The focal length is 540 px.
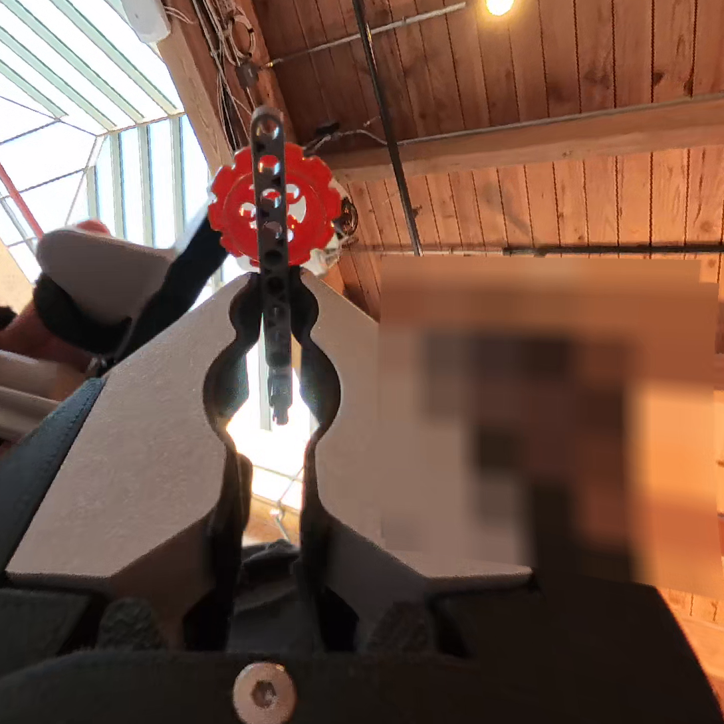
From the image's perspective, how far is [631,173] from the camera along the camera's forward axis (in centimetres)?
257.0

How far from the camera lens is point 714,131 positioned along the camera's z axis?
2109 millimetres

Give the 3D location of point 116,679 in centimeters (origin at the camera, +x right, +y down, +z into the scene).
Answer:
(-2.4, 3.0, 5.1)

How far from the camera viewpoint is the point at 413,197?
3.13 m

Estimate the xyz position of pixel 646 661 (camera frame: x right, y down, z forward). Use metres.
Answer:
(0.029, 0.031, 0.064)

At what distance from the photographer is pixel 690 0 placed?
6.870 feet

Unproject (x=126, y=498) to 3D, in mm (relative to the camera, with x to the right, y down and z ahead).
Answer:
(-33, 19, 71)

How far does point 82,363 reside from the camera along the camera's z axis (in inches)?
8.88

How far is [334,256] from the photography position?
2.94m

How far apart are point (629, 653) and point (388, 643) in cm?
2.5

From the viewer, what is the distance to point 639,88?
7.698 ft

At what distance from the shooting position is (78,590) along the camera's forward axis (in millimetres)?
61

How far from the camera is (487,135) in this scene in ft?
8.73
